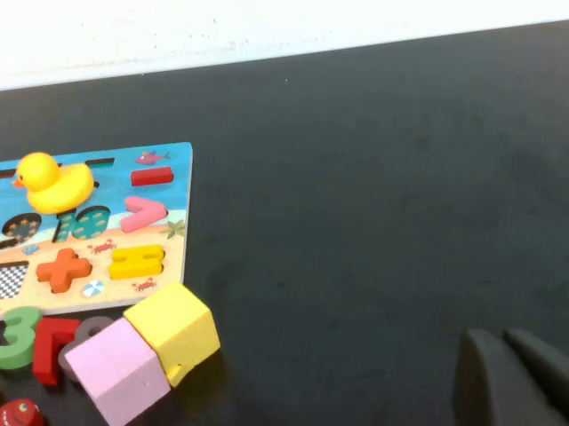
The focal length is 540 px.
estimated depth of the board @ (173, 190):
43.7 cm
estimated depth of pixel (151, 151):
48.4 cm
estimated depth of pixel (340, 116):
50.5 cm
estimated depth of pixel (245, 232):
39.5 cm
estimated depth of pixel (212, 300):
34.8 cm
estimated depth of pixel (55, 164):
40.6 cm
